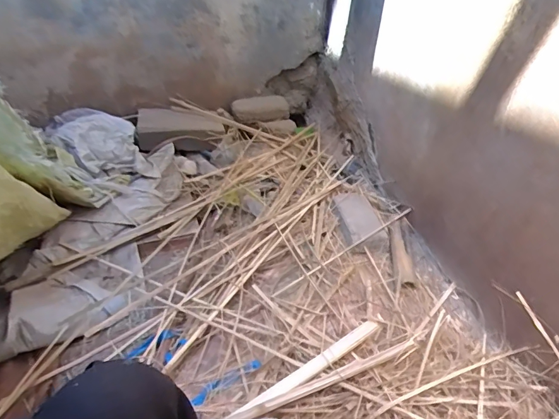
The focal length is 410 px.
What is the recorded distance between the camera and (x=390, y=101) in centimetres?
113.7

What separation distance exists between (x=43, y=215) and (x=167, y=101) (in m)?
0.67

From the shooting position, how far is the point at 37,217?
88.5cm

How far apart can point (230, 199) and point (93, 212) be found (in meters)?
0.36

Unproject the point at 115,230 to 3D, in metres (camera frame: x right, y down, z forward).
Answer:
(-0.423, 0.053, 1.108)

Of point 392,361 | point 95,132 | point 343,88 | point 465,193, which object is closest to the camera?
point 392,361

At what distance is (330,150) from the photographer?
1497 millimetres

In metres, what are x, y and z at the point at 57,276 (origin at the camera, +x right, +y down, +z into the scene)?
(-0.509, 0.155, 0.996)

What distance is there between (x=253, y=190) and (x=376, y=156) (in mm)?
406

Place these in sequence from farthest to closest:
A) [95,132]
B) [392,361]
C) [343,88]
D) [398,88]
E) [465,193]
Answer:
[343,88] → [95,132] → [398,88] → [465,193] → [392,361]

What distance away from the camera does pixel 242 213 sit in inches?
49.25

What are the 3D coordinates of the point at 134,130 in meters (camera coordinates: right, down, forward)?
(-0.450, -0.245, 1.323)

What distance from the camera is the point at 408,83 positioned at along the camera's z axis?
1.03m

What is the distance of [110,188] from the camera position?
1143 millimetres

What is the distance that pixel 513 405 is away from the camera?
2.400 ft

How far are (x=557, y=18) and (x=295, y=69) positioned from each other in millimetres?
985

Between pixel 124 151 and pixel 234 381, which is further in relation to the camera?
pixel 124 151

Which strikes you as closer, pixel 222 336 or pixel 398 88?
pixel 222 336

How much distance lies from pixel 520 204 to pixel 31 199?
962 mm

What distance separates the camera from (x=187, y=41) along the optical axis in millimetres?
1335

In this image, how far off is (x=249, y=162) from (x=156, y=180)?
0.959 feet

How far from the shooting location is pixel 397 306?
0.99 metres
